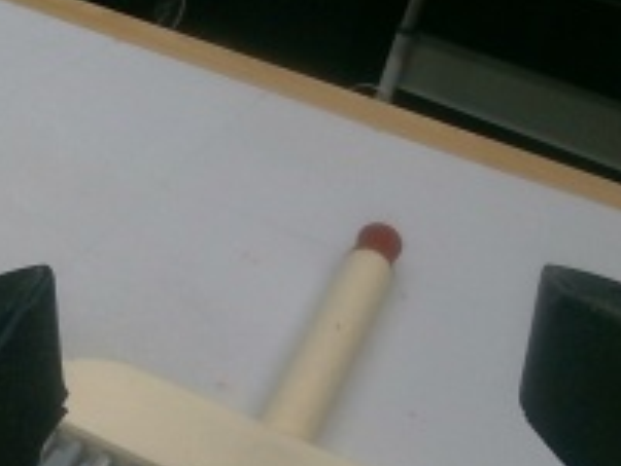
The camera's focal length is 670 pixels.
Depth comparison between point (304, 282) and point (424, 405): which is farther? point (304, 282)
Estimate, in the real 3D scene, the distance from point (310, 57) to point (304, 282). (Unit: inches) 65.4
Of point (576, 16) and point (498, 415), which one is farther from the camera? point (576, 16)
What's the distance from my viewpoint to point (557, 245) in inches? 15.6
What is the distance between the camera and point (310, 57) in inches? 74.5
